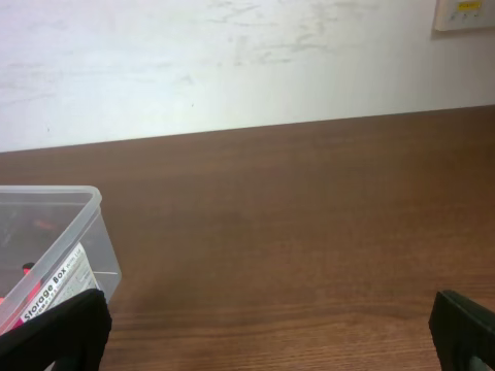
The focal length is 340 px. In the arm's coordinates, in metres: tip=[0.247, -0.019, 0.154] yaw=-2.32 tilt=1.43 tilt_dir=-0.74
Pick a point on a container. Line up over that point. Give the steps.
Container: pixel (10, 226)
Going straight down, the gripper lands: below the image
Error right in the image ≈ -0.263 m
Error up in the image ≈ 0.191 m
Image right, in the arm's axes = (cos(yaw), sin(yaw)) = (cos(-2.32), sin(-2.32)) = (-0.681, -0.732)
Image up, in the arm's axes = (-sin(yaw), cos(yaw)) = (0.732, -0.681)
Move = error right × image right + error up × image up = -0.263 × (-0.681, -0.732) + 0.191 × (0.732, -0.681) = (0.319, 0.062) m
Goal = tip + move = (0.247, -0.019) + (0.319, 0.062) = (0.566, 0.043) m
Length of the move = √(0.319² + 0.062²) = 0.325 m
Lined up already (within 0.02 m)? 0.325 ≥ 0.02, so no
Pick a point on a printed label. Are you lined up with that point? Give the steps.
Printed label: pixel (70, 279)
Going straight down, the gripper lands: below the image
Error right in the image ≈ -0.154 m
Error up in the image ≈ 0.108 m
Image right, in the arm's axes = (cos(yaw), sin(yaw)) = (cos(-2.32), sin(-2.32)) = (-0.681, -0.732)
Image up, in the arm's axes = (-sin(yaw), cos(yaw)) = (0.732, -0.681)
Move = error right × image right + error up × image up = -0.154 × (-0.681, -0.732) + 0.108 × (0.732, -0.681) = (0.184, 0.039) m
Goal = tip + move = (0.247, -0.019) + (0.184, 0.039) = (0.431, 0.020) m
Length of the move = √(0.184² + 0.039²) = 0.188 m
Lined up (within 0.02 m)? 0.188 ≥ 0.02, so no
